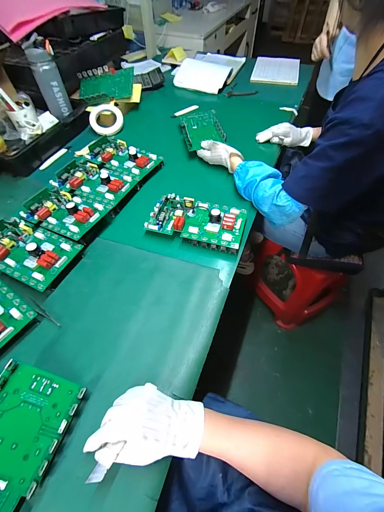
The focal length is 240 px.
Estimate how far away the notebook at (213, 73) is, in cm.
111.9
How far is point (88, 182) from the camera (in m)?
0.635
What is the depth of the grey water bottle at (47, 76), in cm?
77.0
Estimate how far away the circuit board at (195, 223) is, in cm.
58.0
